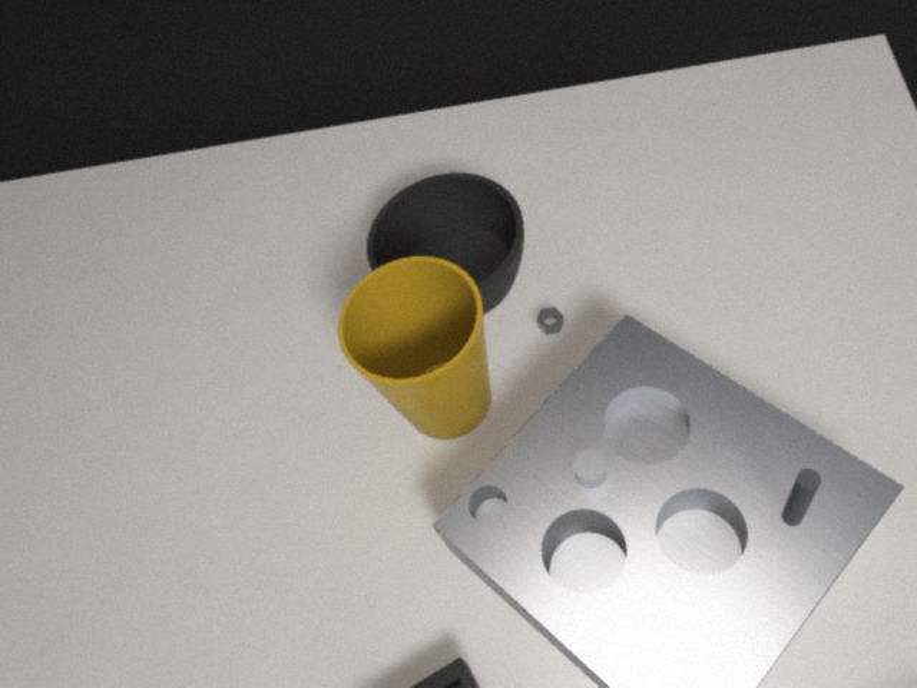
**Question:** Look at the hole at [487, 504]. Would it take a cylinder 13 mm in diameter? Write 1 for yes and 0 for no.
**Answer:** 1

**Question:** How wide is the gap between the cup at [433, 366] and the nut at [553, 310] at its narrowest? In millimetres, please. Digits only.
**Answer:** 48

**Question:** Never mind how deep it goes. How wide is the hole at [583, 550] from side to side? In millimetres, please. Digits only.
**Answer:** 44

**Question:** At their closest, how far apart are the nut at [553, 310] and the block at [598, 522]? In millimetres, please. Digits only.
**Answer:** 47

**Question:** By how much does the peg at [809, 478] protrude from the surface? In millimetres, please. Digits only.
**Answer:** 53

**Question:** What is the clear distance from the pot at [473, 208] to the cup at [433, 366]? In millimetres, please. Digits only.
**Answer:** 13

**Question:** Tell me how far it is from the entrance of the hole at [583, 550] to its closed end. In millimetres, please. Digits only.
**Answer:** 42

